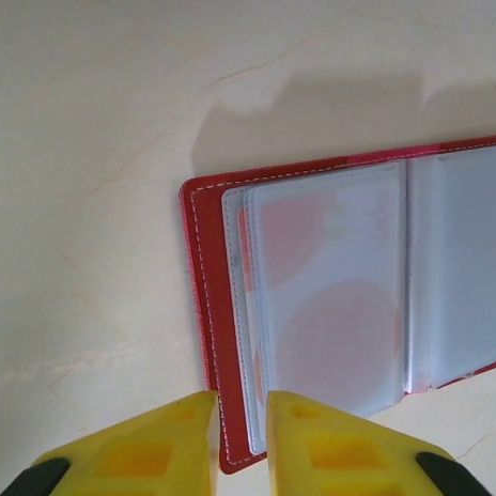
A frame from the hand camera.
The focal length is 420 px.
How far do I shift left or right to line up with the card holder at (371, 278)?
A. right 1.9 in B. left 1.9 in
A.
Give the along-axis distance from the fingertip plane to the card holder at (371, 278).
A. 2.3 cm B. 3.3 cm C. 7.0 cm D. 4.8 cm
C.
